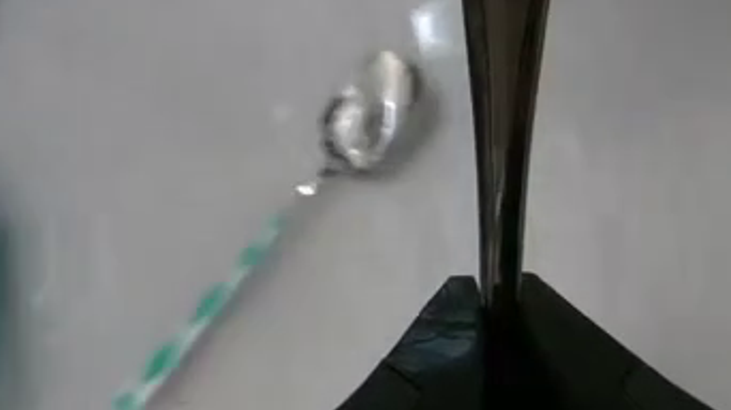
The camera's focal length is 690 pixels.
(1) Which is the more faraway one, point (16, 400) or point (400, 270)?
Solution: Point (16, 400)
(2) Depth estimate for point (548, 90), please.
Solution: About 25.0 cm
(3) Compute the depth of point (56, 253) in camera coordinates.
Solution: About 31.9 cm
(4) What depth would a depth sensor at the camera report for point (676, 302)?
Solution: About 21.9 cm
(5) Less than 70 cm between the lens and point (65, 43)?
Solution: Yes
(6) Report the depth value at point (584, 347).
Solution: About 7.7 cm
